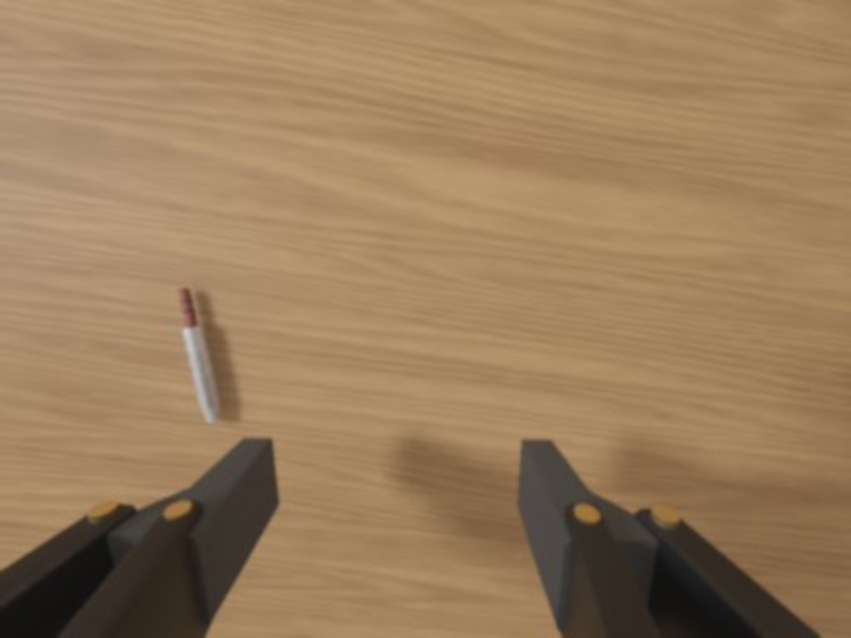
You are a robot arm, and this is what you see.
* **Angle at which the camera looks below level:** 84 deg
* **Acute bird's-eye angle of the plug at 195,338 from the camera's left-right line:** 81 deg
